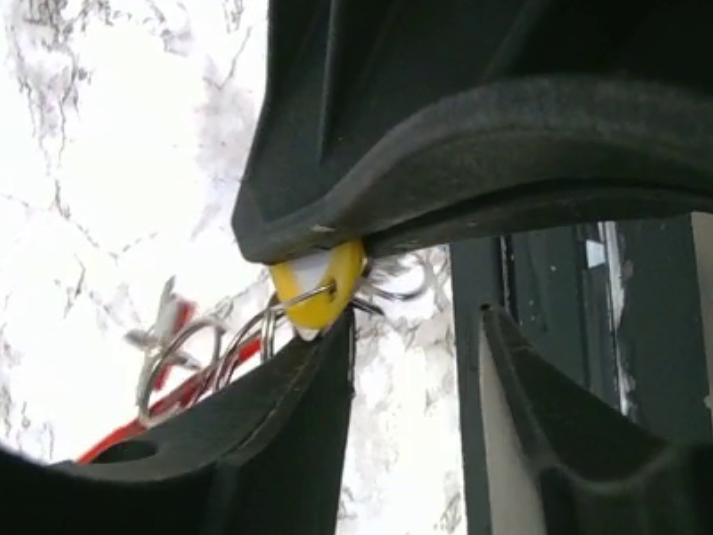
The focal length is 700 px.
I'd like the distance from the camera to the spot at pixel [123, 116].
Around 0.365 m.
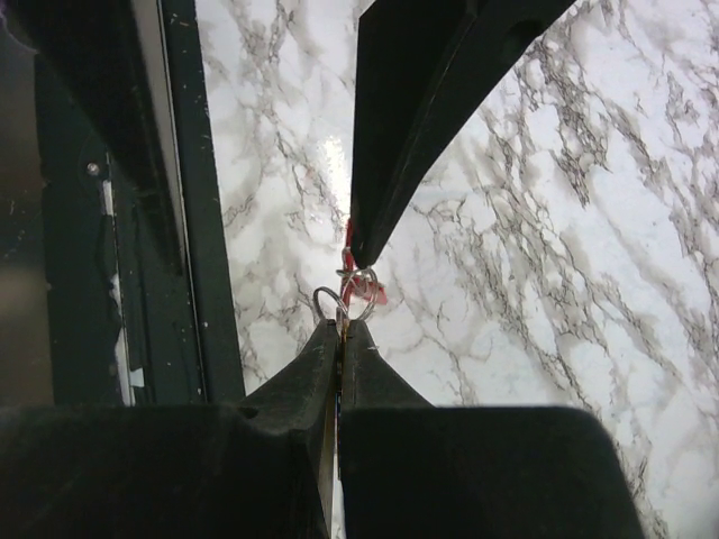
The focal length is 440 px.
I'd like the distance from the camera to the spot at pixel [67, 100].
Around 0.438 m.
